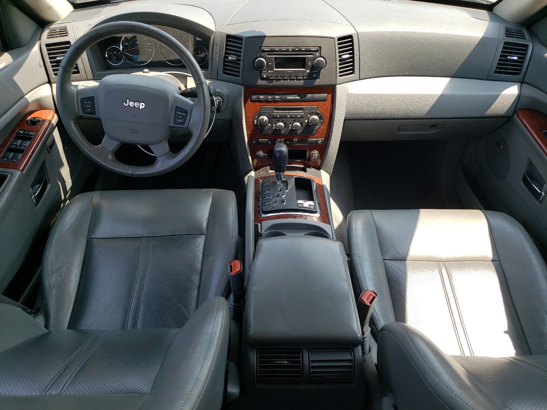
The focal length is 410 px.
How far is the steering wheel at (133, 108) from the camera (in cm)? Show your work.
Edge pixels: (133, 21), (133, 176)
True span ≈ 39.4 cm
Span in the image = 176 − 21 = 155 px
Depth = focal length × true span ÷ span in the image = 410 × 39.4 ÷ 155 = 104.2 cm
